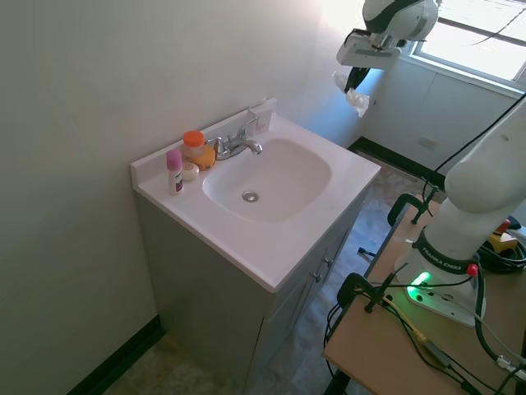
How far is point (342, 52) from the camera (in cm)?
88.8
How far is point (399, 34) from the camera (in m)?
0.766
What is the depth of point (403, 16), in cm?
72.2
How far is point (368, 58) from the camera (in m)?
0.924
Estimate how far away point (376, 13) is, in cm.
72.0
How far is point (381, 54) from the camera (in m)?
0.932
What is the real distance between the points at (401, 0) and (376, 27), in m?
0.078
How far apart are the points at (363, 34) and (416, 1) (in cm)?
22.5
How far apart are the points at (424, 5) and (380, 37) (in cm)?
13.9
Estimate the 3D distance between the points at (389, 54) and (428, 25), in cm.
19.3
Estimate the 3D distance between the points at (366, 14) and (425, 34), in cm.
15.5
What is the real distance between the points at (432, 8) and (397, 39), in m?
0.143
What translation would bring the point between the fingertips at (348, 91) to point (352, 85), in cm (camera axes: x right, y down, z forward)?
0.5, -0.9, -2.8
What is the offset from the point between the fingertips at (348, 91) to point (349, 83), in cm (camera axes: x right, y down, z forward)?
-0.3, -1.6, -2.9
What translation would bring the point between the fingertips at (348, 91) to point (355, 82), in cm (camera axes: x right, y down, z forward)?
1.4, -1.7, -3.3
